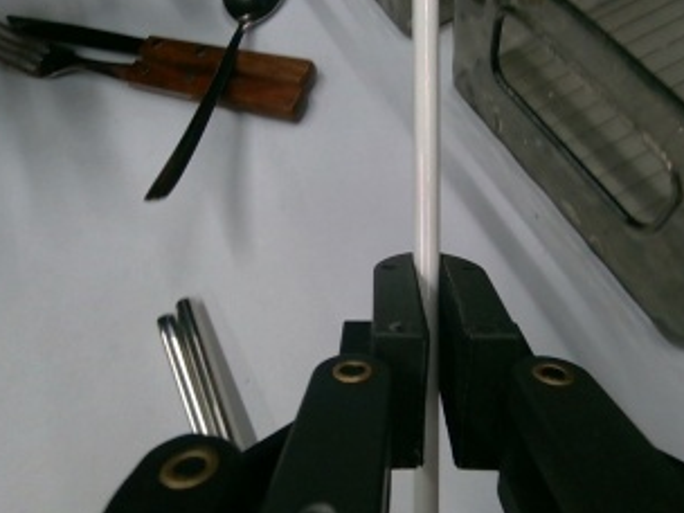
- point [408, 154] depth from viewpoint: 208 millimetres
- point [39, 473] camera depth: 179 millimetres
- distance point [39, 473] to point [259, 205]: 126 millimetres
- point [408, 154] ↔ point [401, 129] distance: 14 millimetres
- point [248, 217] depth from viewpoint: 211 millimetres
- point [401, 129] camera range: 215 millimetres
